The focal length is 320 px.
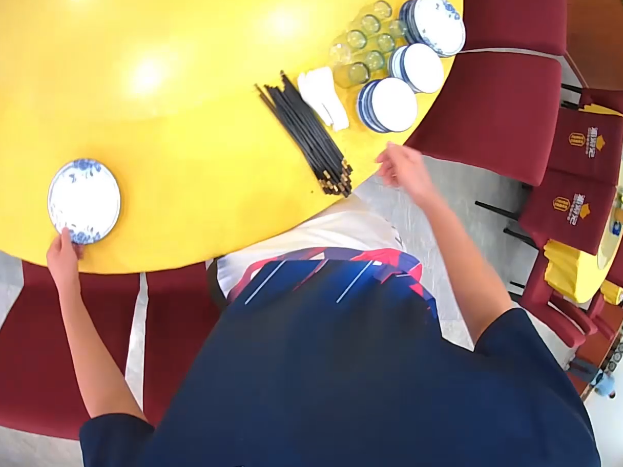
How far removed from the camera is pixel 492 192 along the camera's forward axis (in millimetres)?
1979

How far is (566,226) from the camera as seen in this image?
4.367 ft

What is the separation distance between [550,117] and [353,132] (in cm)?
55.5

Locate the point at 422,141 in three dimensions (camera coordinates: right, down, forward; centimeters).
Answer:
(29.1, -24.7, 77.1)

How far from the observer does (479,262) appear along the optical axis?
420 mm

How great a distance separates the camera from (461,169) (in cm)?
178.7

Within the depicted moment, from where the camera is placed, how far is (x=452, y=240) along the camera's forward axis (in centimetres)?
46.0

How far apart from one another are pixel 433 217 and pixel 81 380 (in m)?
0.616

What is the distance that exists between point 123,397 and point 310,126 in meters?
0.598

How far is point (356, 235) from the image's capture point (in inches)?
23.32

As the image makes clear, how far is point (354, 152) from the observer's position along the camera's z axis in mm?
673

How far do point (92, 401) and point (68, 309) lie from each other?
0.528 feet

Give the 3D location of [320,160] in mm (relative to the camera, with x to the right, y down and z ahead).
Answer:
(19, -154, 651)

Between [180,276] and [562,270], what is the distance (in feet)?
7.427

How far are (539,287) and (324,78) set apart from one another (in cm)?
225.1

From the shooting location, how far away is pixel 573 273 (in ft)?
4.984

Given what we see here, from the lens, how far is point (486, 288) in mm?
395

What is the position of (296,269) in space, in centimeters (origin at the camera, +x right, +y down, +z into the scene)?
(-2.0, 4.8, 41.7)
